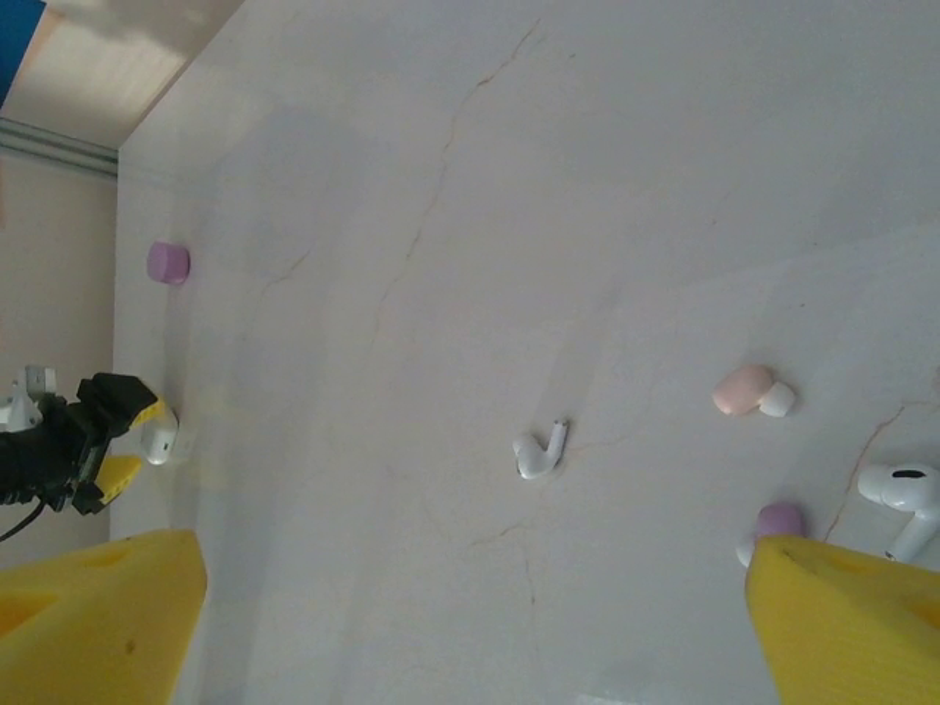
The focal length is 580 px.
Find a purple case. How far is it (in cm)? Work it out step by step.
Pixel: (168, 263)
Edge pixels: (165, 282), (172, 244)
Size in pixels = √((172 − 165)² + (282 − 244)²) = 39 px
Real size ≈ 3.9 cm
Distance from the camera = focal length × real size / size in pixels = 580 × 3.9 / 39 = 58.0 cm
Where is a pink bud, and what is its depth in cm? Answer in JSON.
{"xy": [740, 389], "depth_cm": 21.0}
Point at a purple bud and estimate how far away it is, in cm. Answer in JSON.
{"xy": [780, 519], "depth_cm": 19.9}
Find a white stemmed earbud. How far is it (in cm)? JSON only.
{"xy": [538, 448], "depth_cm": 27.7}
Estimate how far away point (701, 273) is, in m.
0.234
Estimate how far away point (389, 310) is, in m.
0.368
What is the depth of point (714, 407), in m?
0.227
